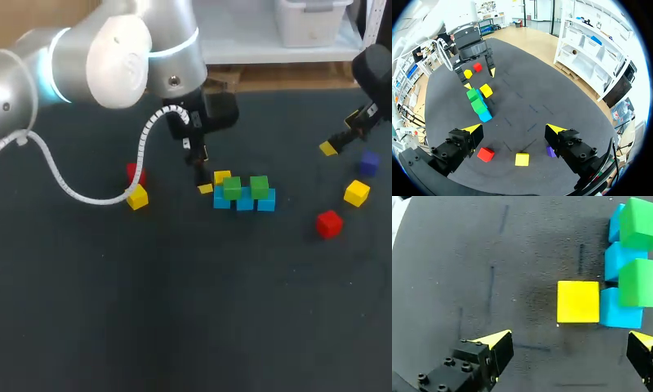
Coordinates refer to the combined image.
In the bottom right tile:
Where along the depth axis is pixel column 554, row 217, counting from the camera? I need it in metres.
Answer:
0.147 metres
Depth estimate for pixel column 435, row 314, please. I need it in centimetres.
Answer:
16.7 centimetres
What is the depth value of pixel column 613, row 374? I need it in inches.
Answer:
4.9 inches
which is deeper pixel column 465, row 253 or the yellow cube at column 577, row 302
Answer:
Pixel column 465, row 253
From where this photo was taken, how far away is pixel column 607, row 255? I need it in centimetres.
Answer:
12.2 centimetres
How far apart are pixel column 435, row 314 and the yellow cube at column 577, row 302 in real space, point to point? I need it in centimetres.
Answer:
15.6 centimetres
